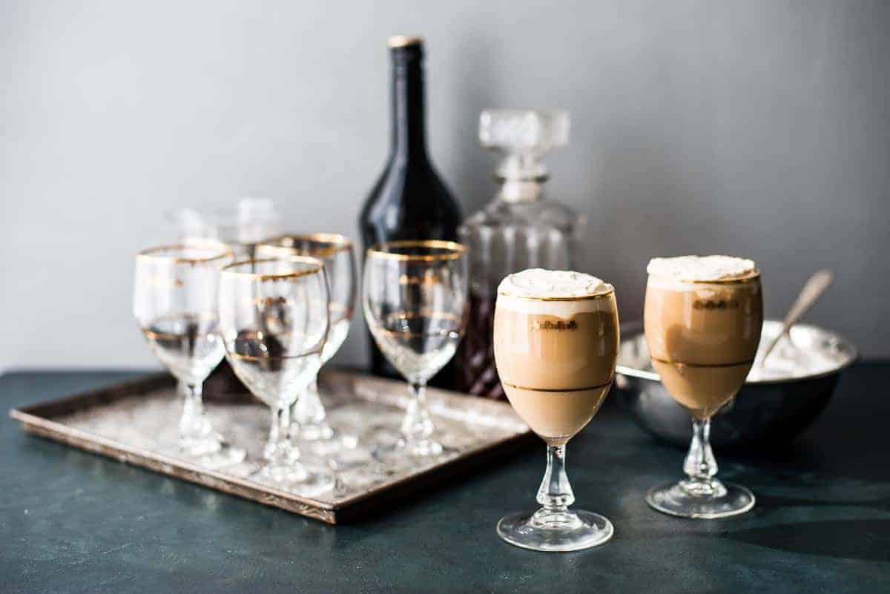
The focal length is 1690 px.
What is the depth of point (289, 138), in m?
1.398
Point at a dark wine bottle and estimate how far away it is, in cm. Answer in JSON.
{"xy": [409, 179], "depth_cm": 130.3}
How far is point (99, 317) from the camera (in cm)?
144.4
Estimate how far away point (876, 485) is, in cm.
111.2
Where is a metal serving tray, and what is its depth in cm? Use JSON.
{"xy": [245, 425], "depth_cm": 124.6}
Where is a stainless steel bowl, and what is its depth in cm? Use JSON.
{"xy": [748, 406], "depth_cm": 113.1}
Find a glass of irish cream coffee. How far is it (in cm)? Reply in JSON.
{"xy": [555, 388], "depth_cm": 101.0}
